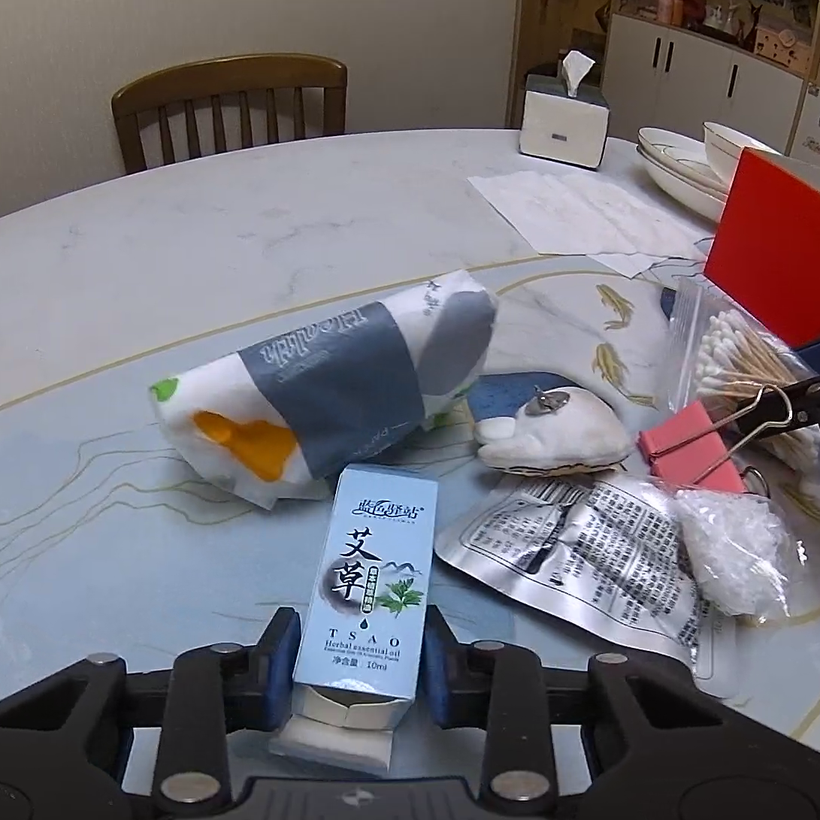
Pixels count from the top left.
Measure the width of the essential-oil box from the image. I need it in cm. A rough figure will do. Tell me briefly.
It's about 3 centimeters across.
What is the depth value of the essential-oil box in cm? A rough figure will do. Tell me briefly.
13 centimeters or so.
